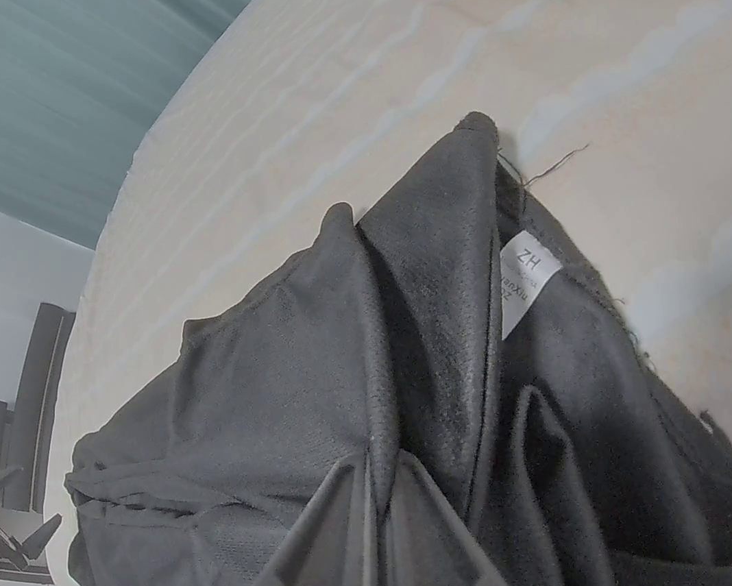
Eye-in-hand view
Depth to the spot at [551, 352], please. About 9.3 cm from the camera.
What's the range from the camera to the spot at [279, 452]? I'd say 13.0 cm.
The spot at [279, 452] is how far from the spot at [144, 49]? Around 168.6 cm, point to point.
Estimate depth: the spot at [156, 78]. I'd estimate 124.2 cm.
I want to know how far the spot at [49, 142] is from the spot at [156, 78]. The distance is about 75.5 cm.
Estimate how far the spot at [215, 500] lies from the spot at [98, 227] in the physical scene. Straight line: 246.2 cm.
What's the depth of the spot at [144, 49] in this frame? Maybe 111.5 cm.
